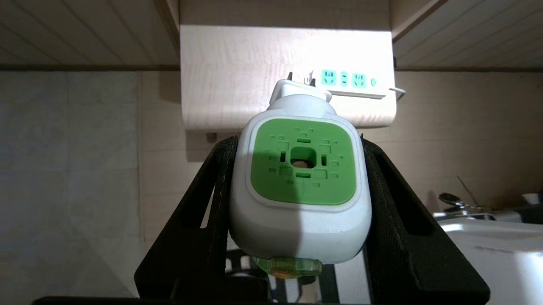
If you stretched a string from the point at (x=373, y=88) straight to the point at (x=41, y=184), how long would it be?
The distance from the point at (x=373, y=88) to the point at (x=41, y=184) is 1.44 m.
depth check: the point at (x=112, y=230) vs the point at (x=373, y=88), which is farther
Seen from the camera, of the point at (x=112, y=230) and the point at (x=373, y=88) the further one is the point at (x=112, y=230).
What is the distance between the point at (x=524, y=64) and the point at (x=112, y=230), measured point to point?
The real-world distance between the point at (x=524, y=64) and the point at (x=112, y=230) is approximately 2.16 m.
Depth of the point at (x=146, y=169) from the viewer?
The range from the camera to the point at (x=146, y=169) is 1.29 m.
